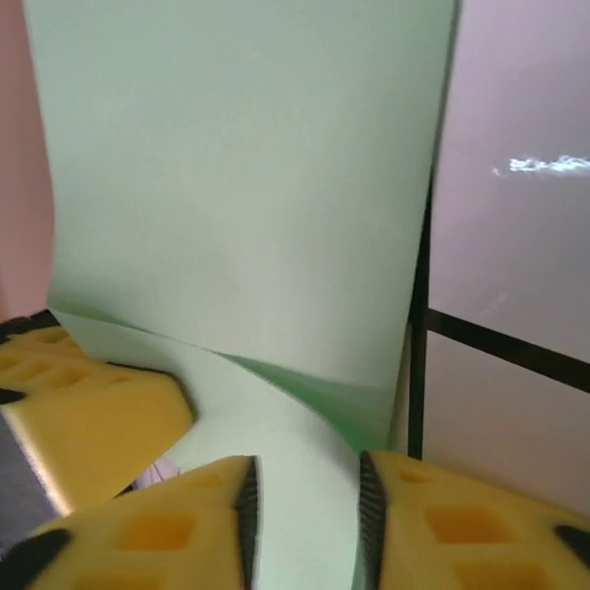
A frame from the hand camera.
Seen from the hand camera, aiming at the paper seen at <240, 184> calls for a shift up.
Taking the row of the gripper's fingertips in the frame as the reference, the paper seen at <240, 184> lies above it.
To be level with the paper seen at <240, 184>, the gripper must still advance 3.3 centimetres.
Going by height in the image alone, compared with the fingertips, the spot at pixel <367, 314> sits higher.
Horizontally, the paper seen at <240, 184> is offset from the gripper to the left.
